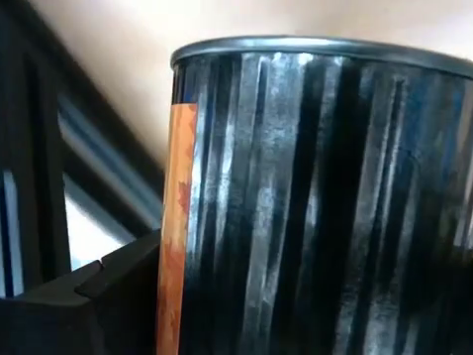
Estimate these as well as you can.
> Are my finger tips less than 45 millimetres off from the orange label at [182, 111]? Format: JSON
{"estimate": false}
